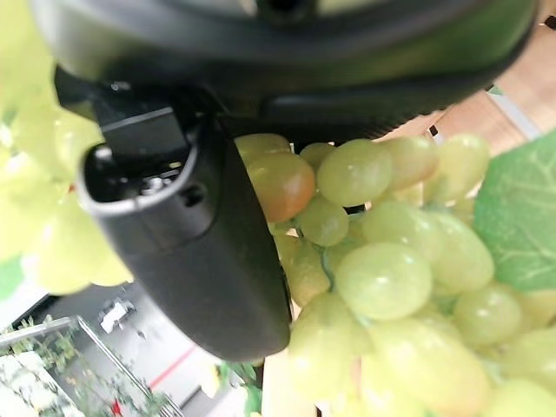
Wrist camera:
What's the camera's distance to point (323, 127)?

Point (323, 127) sits about 86 mm away.

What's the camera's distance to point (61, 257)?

Point (61, 257) sits about 87 mm away.

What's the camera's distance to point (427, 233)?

Point (427, 233) sits about 80 mm away.

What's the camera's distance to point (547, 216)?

Point (547, 216) sits about 73 mm away.

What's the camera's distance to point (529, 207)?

Point (529, 207) sits about 75 mm away.

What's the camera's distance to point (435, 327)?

Point (435, 327) sits about 73 mm away.

